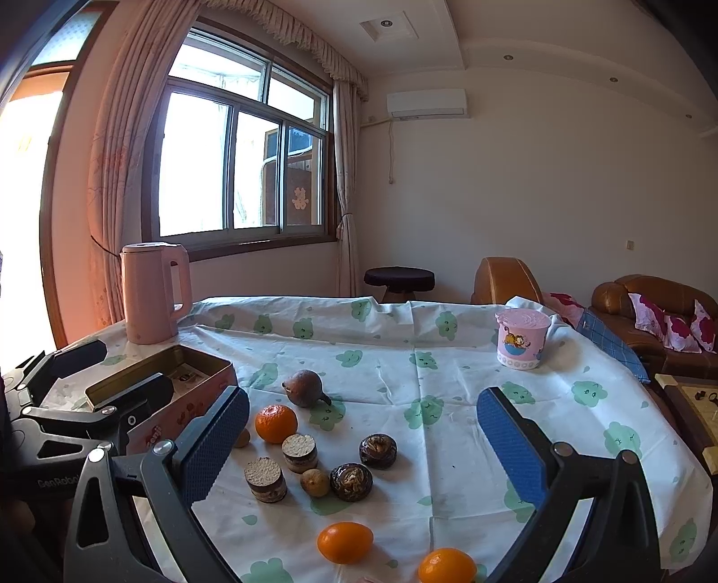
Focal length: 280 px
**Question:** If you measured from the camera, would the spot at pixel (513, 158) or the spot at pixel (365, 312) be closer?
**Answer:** the spot at pixel (365, 312)

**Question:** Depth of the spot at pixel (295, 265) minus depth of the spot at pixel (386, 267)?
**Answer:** -0.49 m

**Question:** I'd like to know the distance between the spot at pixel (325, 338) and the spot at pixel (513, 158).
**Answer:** 2.48 m

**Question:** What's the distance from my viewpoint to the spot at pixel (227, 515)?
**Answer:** 0.16 m

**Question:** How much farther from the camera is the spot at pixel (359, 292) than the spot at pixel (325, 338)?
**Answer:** 2.15 m

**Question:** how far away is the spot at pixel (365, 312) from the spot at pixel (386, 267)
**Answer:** 2.05 m

